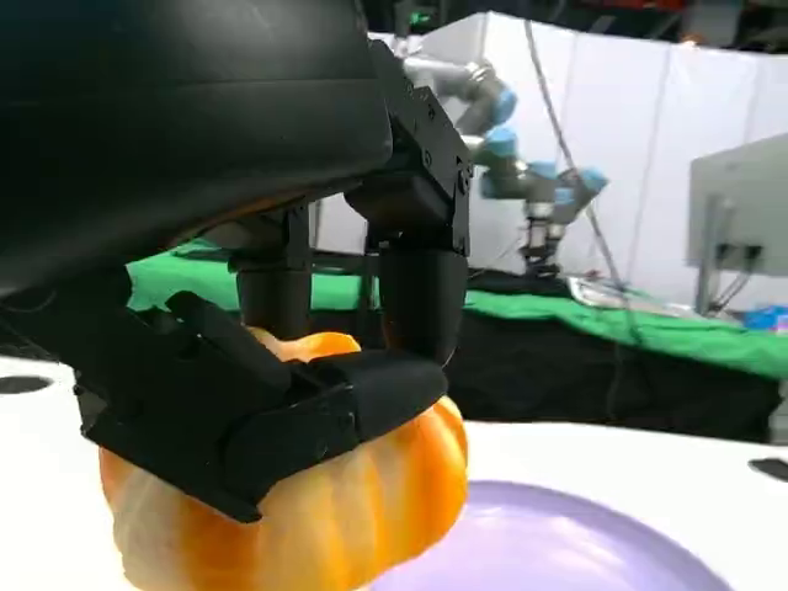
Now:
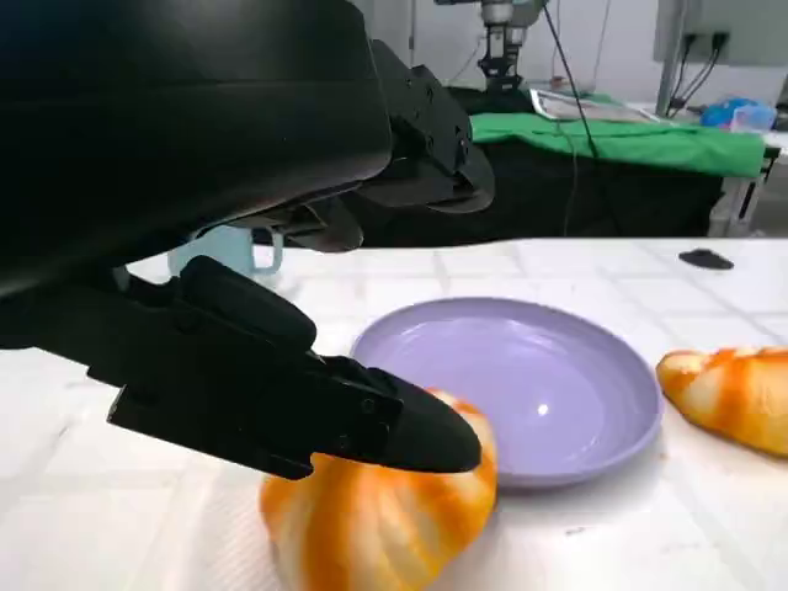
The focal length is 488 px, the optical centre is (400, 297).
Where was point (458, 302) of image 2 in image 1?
[495, 485]
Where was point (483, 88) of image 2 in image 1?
[522, 272]
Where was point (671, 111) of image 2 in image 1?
[710, 313]
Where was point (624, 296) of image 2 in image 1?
[691, 503]
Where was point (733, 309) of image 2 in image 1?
out of view
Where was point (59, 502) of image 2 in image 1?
out of view
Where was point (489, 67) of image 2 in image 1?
[529, 254]
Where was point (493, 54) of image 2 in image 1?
[533, 244]
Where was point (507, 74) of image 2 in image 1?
[546, 263]
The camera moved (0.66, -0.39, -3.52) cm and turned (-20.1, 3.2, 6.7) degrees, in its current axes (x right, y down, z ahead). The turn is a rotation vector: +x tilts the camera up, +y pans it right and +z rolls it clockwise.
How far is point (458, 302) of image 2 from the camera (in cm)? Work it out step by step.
In image 1: (495, 485)
Lens distortion: small
Without the rotation = (495, 485) rotated by (20.1, -3.2, -6.7) degrees = (472, 295)
Disparity in x = 472 - 458 = 14 px
Pixels from centre = 472 - 400 = 72 px
Depth = (focal length × move right - pixels from centre × move ahead) / disparity = (488 × 0.66 - 72 × (-3.52)) / 14 = (322.08 - (-253.44)) / 14 = 575.52 / 14 = 41.1 cm
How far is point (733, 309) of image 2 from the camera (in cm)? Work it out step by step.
In image 1: out of view, so can't triangulate
Estimated depth ≈ 45.8 cm
